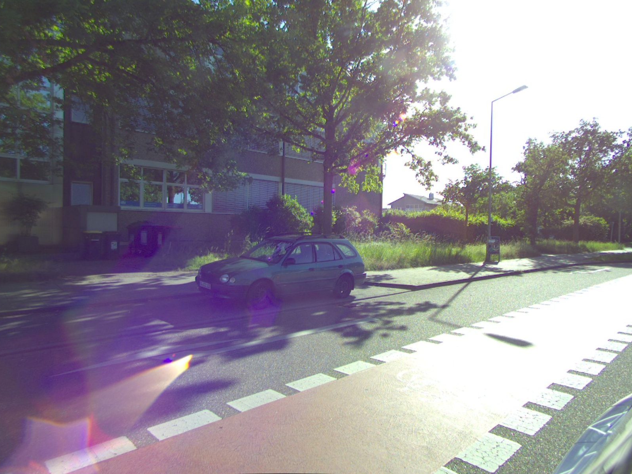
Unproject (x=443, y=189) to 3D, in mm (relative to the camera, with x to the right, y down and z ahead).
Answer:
(8156, -2952, 25973)

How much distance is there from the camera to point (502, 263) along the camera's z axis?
18.9 m

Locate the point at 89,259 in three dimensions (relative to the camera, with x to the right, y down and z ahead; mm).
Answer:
(-8236, 780, 13658)

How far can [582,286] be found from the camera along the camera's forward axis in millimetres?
12264

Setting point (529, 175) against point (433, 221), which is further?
point (529, 175)

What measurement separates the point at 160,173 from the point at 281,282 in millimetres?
17380

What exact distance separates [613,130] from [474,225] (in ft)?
59.9

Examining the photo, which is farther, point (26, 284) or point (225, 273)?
point (26, 284)

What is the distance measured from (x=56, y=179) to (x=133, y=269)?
8258mm

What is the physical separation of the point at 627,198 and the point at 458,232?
51.1ft

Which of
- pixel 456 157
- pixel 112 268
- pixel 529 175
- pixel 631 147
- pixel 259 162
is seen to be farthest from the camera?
pixel 631 147

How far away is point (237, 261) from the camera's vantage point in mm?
7967

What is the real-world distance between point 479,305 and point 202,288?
5.91 metres

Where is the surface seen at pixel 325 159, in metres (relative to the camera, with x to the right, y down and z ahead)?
(0.36, -3.08, 16.21)

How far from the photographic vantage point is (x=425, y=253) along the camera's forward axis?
17.9 meters

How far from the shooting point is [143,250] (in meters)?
16.3

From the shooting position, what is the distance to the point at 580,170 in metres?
38.7

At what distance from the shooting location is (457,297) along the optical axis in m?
9.69

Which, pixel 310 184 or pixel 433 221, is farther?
pixel 433 221

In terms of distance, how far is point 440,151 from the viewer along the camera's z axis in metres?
16.8

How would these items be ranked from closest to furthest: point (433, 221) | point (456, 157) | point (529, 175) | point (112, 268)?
point (112, 268) → point (456, 157) → point (433, 221) → point (529, 175)

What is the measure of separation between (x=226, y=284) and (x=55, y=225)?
13.1 meters

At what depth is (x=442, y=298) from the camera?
969 centimetres
